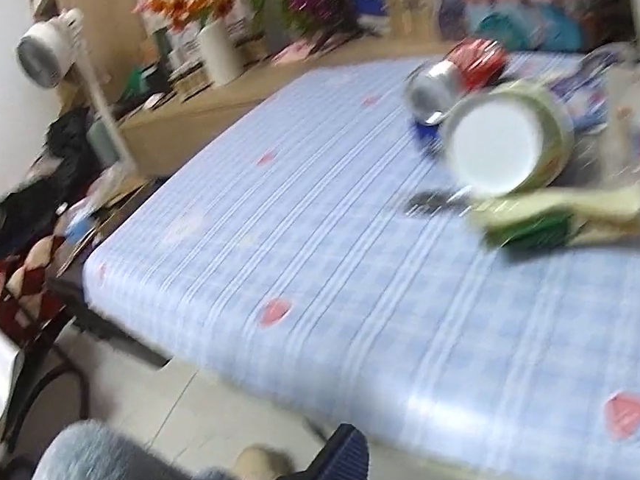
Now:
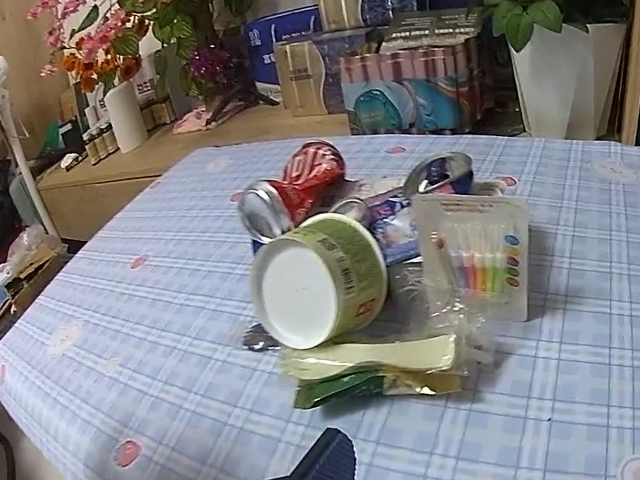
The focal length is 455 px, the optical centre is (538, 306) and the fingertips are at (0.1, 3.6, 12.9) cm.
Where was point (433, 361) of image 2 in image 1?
[627, 207]
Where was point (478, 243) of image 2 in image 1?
out of view
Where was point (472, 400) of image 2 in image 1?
out of view
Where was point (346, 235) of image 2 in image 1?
[541, 97]
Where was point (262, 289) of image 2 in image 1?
[452, 143]
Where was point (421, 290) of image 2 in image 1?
[598, 157]
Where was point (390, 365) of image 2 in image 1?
[585, 207]
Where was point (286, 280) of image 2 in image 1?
[480, 133]
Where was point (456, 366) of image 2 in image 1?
out of view
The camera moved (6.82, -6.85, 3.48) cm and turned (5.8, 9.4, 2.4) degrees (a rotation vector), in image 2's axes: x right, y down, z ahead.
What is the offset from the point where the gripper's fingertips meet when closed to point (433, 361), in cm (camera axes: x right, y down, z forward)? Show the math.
In image 1: (627, 207)
Lens distortion: small
Without the rotation = (627, 207) rotated by (-5.8, -9.4, -2.4) degrees = (547, 254)
Disparity in x = 547 - 433 = 114 px
Pixels from centre = 547 - 538 = 9 px
Depth = (focal length × move right - pixels from centre × move ahead) / disparity = (455 × 6.82 - 9 × 3.48) / 114 = (3103.1 - 31.32) / 114 = 3071.78 / 114 = 26.9 cm
Right of the camera = (x - centre x) × depth / focal length = (433 - 538) × 26.9 / 455 = -6.2 cm
Down from the camera = (y - centre y) × depth / focal length = (361 - 306) × 26.9 / 455 = 3.3 cm
Offset = (right, down, depth) - fingertips = (-6.2, 3.3, 26.9) - (0.1, 3.6, 12.9) = (-6.3, -0.3, 14.0) cm
Between the fingers? no
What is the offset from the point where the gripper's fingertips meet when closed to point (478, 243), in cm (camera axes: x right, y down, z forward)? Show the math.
In image 1: out of view, so can't triangulate
Estimated depth ≈ 27.8 cm
Right of the camera = (x - centre x) × depth / focal length = (478 - 538) × 27.8 / 455 = -3.7 cm
Down from the camera = (y - centre y) × depth / focal length = (243 - 306) × 27.8 / 455 = -3.8 cm
Offset = (right, down, depth) - fingertips = (-3.7, -3.8, 27.8) - (0.1, 3.6, 12.9) = (-3.8, -7.4, 14.9) cm
Between the fingers? no
